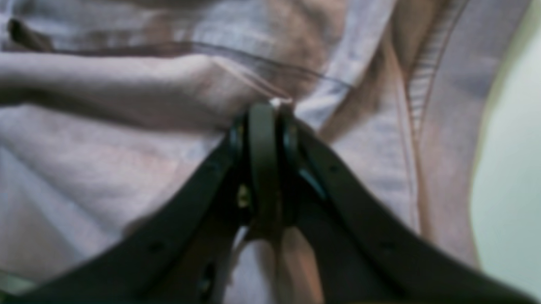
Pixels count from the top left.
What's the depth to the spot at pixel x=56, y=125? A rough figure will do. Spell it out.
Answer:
Eleven centimetres
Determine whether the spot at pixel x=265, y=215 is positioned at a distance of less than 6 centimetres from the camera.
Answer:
No
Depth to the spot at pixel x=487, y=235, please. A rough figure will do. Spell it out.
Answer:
Eleven centimetres
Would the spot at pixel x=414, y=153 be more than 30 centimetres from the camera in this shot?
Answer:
No
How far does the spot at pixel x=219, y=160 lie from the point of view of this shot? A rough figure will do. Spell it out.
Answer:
Nine centimetres
